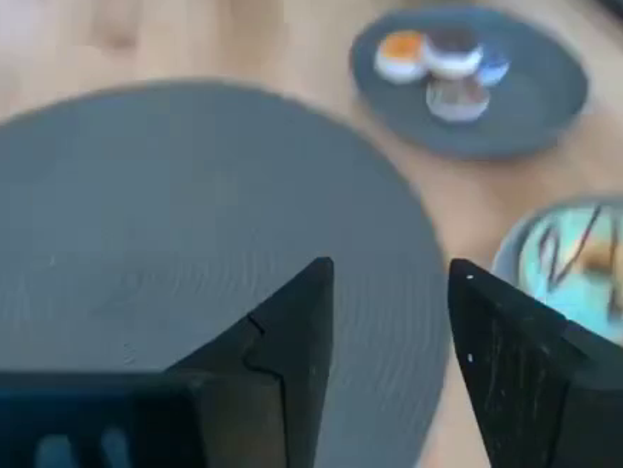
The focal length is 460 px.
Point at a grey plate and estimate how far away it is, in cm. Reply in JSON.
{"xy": [541, 92], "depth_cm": 39.2}
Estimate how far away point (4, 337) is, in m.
0.244
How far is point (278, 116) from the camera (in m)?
0.366
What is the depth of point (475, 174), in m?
0.334
